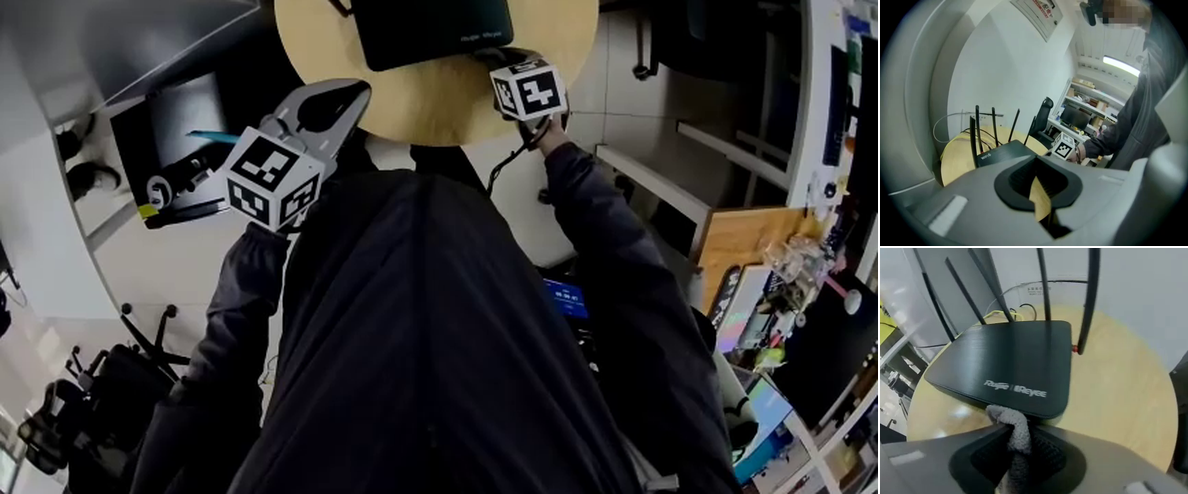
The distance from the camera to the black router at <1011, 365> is 5.0 inches.
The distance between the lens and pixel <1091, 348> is 7.6 inches.
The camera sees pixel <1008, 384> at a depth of 4.3 inches.
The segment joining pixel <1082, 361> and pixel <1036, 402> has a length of 4.8 inches.
